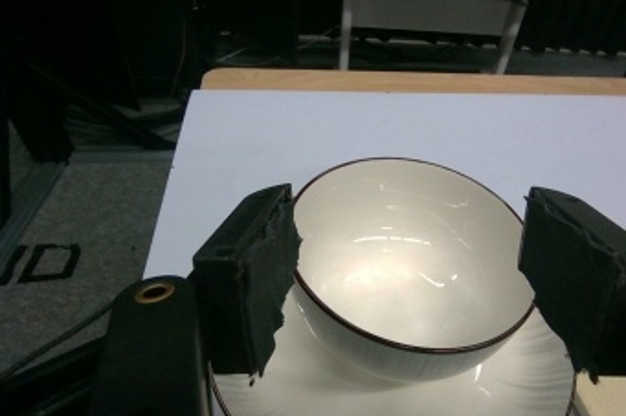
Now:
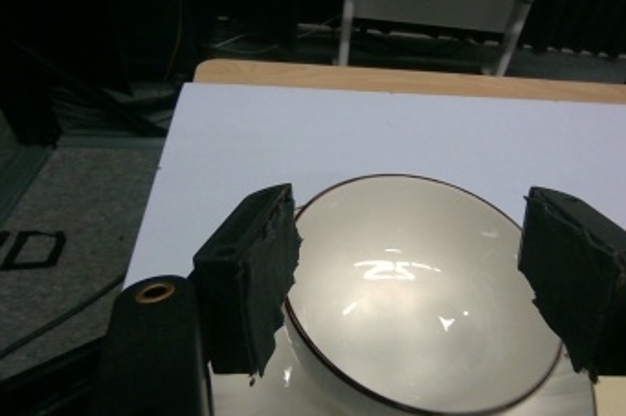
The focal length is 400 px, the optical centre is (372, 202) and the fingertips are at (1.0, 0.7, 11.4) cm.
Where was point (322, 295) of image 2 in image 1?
[325, 269]
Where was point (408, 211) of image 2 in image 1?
[400, 190]
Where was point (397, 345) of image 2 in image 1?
[395, 311]
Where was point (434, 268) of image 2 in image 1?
[424, 242]
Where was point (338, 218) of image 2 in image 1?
[336, 198]
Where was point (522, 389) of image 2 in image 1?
[501, 332]
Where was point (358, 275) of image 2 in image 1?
[357, 251]
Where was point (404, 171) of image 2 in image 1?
[397, 155]
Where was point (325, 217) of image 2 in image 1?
[323, 198]
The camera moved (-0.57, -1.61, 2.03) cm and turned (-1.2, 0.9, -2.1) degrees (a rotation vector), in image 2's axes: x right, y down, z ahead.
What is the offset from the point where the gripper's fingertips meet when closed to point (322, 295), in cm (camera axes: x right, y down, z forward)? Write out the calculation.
Same point in image 1: (325, 269)
Lens distortion: small
With the camera's turn undone = (325, 269) rotated by (1.2, -0.9, 2.1) degrees = (317, 259)
Shift in y = 259 - 295 = -36 px
Pixels from centre = 259 - 202 = 57 px
Depth = (focal length × move down - pixels from centre × move ahead) / shift = (400 × (-1.61) - 57 × 2.03) / (-36) = (-644 - 115.71) / (-36) = -759.71 / (-36) = 21.1 cm
Right of the camera = (x - centre x) × depth / focal length = (322 - 372) × 21.1 / 400 = -2.6 cm
Down from the camera = (y - centre y) × depth / focal length = (295 - 202) × 21.1 / 400 = 4.9 cm
Offset = (right, down, depth) - fingertips = (-2.6, 4.9, 21.1) - (1.0, 0.7, 11.4) = (-3.6, 4.2, 9.7) cm
Is that point where the fingertips would close? no
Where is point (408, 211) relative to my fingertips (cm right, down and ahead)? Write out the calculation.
Same point in image 1: (400, 190)
Lens distortion: small
With the camera's turn undone = (400, 190) rotated by (1.2, -0.9, 2.1) degrees = (394, 183)
Shift in y = 183 - 211 = -28 px
Pixels from centre = 183 - 202 = -19 px
Depth = (focal length × move down - pixels from centre × move ahead) / shift = (400 × (-1.61) - (-19) × 2.03) / (-28) = (-644 - (-38.57)) / (-28) = -605.43 / (-28) = 21.6 cm
Right of the camera = (x - centre x) × depth / focal length = (408 - 372) × 21.6 / 400 = 1.9 cm
Down from the camera = (y - centre y) × depth / focal length = (211 - 202) × 21.6 / 400 = 0.5 cm
Offset = (right, down, depth) - fingertips = (1.9, 0.5, 21.6) - (1.0, 0.7, 11.4) = (0.9, -0.2, 10.2) cm
Is that point where the fingertips would close? no
